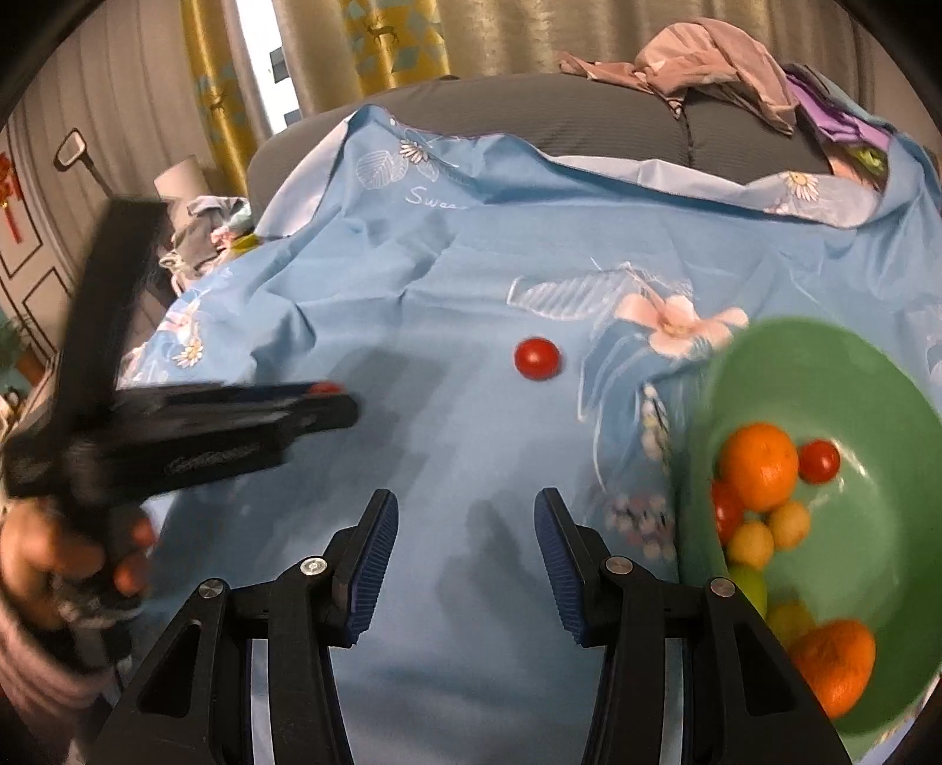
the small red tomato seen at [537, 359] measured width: 3.0 centimetres.
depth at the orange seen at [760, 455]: 13.0 centimetres.
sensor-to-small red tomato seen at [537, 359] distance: 22.0 centimetres.
